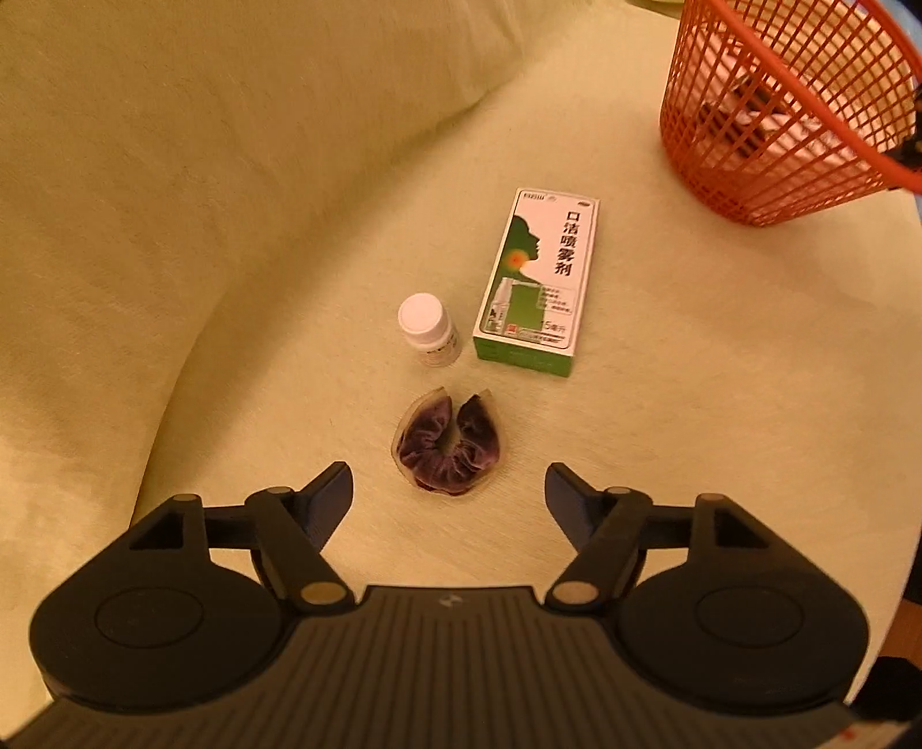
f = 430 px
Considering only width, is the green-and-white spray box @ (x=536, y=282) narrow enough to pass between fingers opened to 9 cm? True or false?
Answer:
True.
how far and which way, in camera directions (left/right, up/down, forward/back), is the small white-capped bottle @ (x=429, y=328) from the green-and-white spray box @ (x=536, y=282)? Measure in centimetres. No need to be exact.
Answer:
left 6, down 3 and back 2
